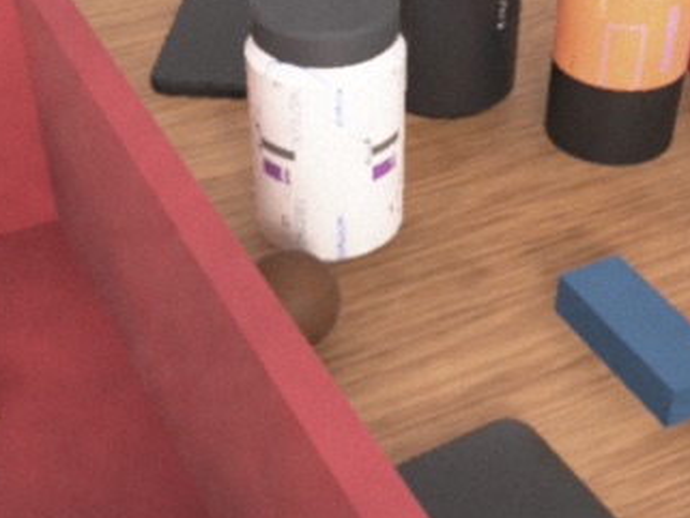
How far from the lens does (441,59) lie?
0.550 m

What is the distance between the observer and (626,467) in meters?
0.410

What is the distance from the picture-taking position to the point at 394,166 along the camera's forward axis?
18.84 inches

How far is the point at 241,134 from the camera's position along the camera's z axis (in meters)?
0.570

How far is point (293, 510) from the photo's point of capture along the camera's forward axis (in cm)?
29.4

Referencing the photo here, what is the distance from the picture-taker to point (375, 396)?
1.436 ft

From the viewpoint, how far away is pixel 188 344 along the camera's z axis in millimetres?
349

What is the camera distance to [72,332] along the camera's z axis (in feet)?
1.515

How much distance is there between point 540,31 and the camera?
2.111 ft
